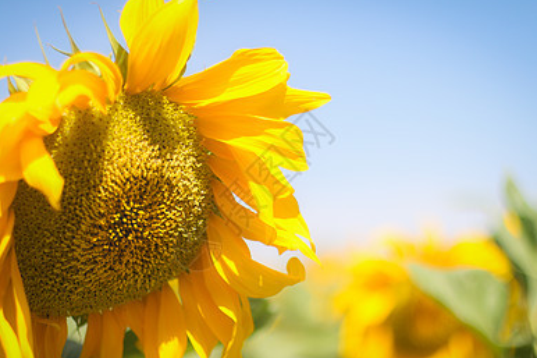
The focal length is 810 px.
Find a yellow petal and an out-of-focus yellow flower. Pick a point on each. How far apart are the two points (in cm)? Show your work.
Yellow petal: at (233, 78), depth ≈ 49.7 cm
Out-of-focus yellow flower: at (411, 311), depth ≈ 99.9 cm
Offset across the image ≈ 29.8 cm
Depth offset = 99.9 − 49.7 = 50.2 cm
Straight-line distance = √(offset across the image² + depth offset²) = √(29.8² + 50.2²) = 58.4 cm
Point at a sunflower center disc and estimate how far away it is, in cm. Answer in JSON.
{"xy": [113, 206], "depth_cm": 49.1}
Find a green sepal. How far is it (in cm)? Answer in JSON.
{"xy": [117, 49], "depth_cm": 48.9}
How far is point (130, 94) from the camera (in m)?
0.506
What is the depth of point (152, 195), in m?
0.502
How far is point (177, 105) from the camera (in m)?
0.517
